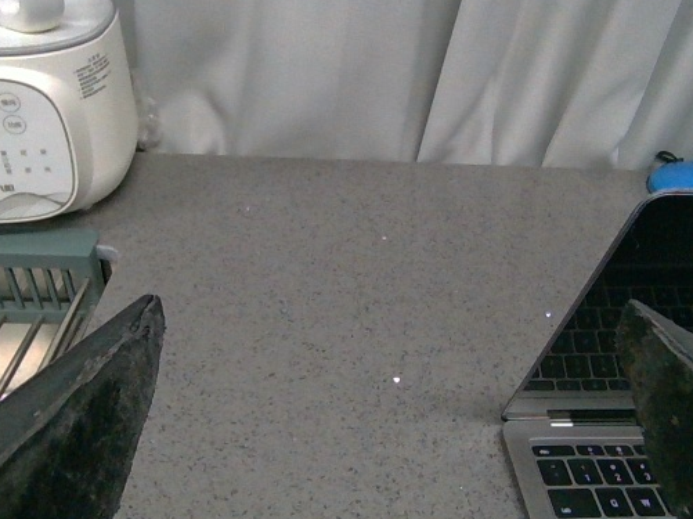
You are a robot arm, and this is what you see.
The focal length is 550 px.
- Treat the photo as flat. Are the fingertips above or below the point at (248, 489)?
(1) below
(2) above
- 2
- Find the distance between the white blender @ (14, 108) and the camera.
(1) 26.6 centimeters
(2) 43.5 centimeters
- 2
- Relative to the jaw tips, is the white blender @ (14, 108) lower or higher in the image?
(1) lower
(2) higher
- 2
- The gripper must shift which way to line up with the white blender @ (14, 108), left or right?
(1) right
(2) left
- 2
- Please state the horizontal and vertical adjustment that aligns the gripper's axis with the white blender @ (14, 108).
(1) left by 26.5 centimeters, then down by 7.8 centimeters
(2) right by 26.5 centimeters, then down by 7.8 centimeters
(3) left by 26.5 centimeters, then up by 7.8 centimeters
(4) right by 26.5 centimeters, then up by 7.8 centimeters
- 1
